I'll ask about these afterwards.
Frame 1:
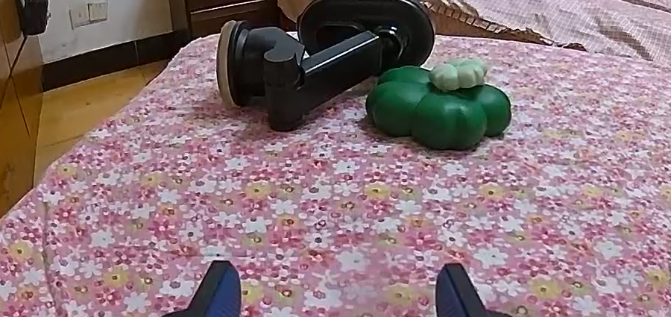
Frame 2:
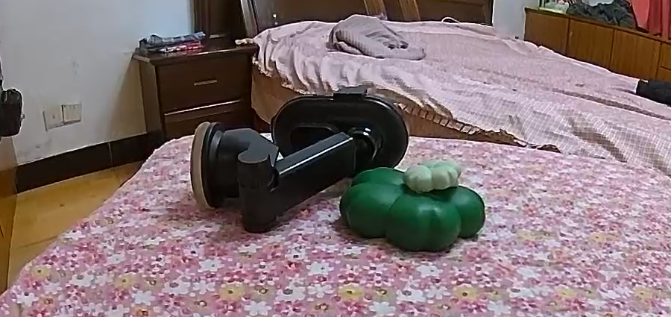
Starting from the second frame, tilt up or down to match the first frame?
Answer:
Down
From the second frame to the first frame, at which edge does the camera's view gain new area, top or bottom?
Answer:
Bottom
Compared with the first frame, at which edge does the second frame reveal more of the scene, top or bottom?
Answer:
Top
